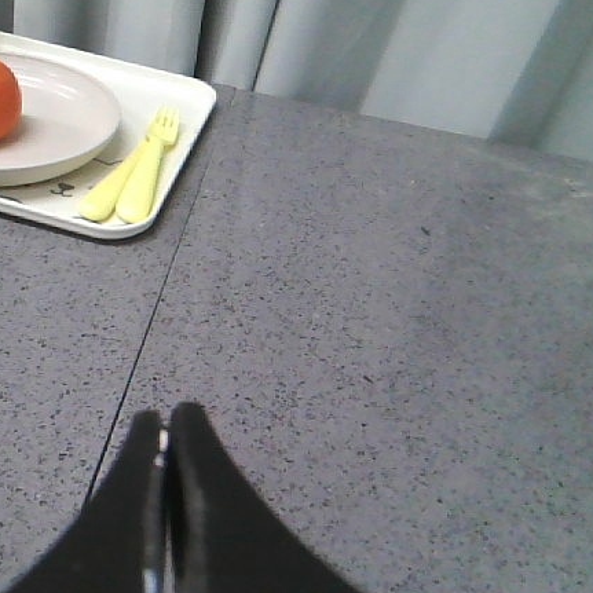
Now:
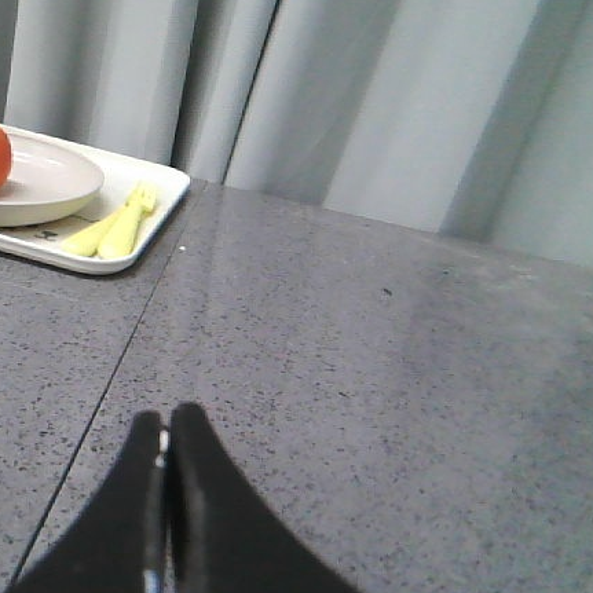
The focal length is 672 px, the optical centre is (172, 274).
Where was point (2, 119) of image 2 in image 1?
[10, 27]
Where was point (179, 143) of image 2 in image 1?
[205, 41]
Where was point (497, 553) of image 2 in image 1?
[508, 572]
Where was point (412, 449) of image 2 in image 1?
[434, 446]
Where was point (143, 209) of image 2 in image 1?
[165, 144]
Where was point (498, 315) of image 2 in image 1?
[543, 254]
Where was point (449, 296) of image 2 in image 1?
[491, 231]
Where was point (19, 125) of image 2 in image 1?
[30, 34]
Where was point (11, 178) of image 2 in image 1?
[22, 114]
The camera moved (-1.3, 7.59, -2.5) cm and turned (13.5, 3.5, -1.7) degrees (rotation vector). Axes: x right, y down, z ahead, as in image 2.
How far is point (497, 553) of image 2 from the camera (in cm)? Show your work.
In image 1: (508, 572)
Lens distortion: small
Corrected for the turn = (508, 572) rotated by (-13.5, -3.5, 1.7) degrees = (491, 786)
Shift in y = 786 - 553 = 233 px
Pixels from centre = 786 - 274 = 512 px
Depth = (focal length × move down - pixels from centre × move ahead) / shift = (672 × 7.59 - 512 × (-2.5)) / 233 = (5100.48 - (-1280)) / 233 = 6380.48 / 233 = 27.4 cm
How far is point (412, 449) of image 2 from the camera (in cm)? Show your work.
In image 1: (434, 446)
Lens distortion: small
Corrected for the turn = (434, 446) rotated by (-13.5, -3.5, 1.7) degrees = (402, 631)
Shift in y = 631 - 449 = 182 px
Pixels from centre = 631 - 274 = 357 px
Depth = (focal length × move down - pixels from centre × move ahead) / shift = (672 × 7.59 - 357 × (-2.5)) / 182 = (5100.48 - (-892.5)) / 182 = 5992.98 / 182 = 32.9 cm
